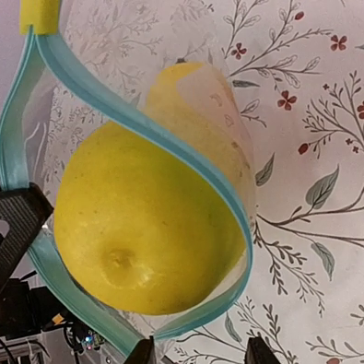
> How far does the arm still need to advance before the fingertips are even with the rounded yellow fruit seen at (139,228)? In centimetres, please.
1.3 centimetres
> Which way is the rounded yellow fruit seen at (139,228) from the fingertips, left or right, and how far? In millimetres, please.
17 millimetres to the left
